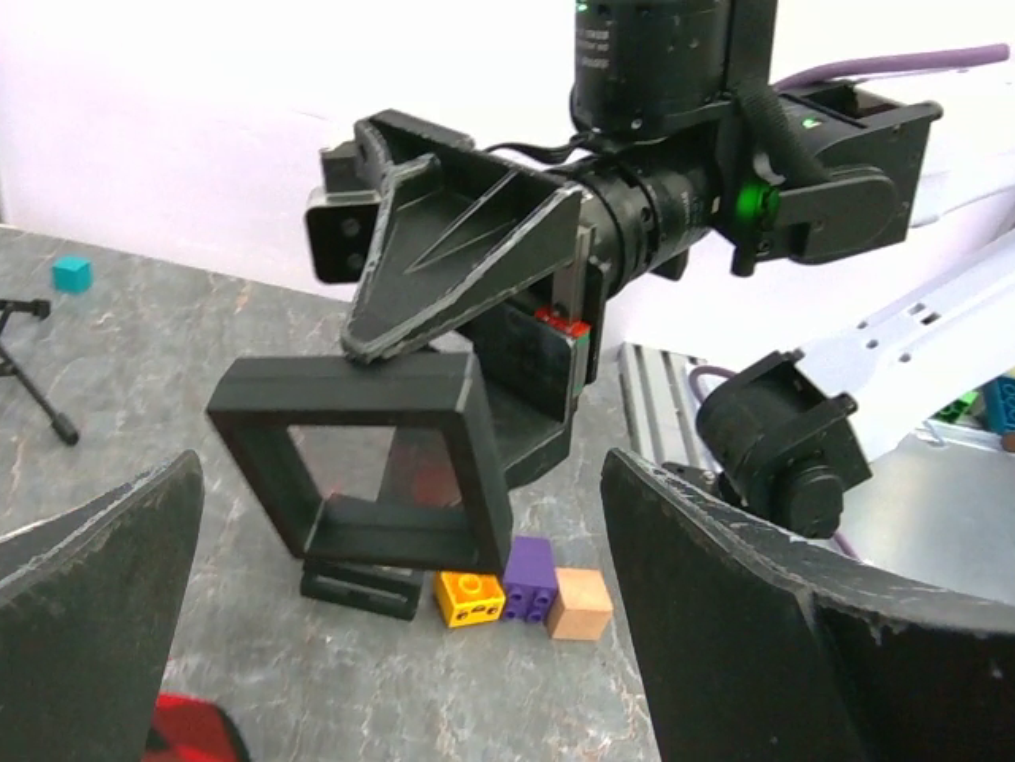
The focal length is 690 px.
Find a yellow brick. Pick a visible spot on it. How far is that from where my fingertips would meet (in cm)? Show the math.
Where the fingertips would meet: at (403, 469), depth ≈ 14.9 cm
Yellow brick: at (468, 594), depth ≈ 39.3 cm
Forward = object depth - fingertip depth = 39.3 - 14.9 = 24.4 cm
Right of the fingertips ≈ 3.4 cm
Down from the fingertips ≈ 10.3 cm
Total distance = √(forward² + right² + down²) = √(24.4² + 3.4² + 10.3²) = 26.7 cm
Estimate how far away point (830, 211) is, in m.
0.270
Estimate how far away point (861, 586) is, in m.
0.077
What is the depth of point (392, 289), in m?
0.189
